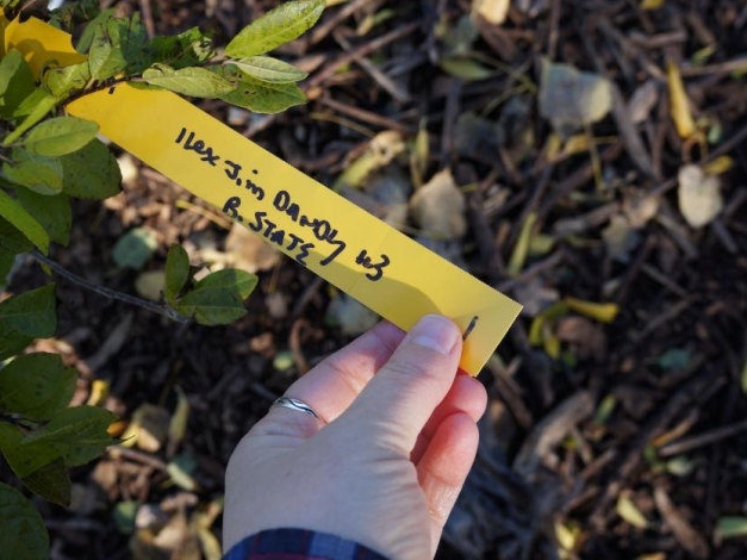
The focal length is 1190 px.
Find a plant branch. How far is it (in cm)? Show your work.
Location: (109, 291)
Edge pixels: (30, 253), (188, 323)
Size in pixels = √((188 - 30)² + (323 - 253)²) = 173 px
Actual size ≈ 8.6 cm
Depth = focal length × actual size / size in pixels = 1190 × 8.6 / 173 = 59.2 cm
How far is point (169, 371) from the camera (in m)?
0.896
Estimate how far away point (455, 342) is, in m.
0.591
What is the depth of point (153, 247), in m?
0.902
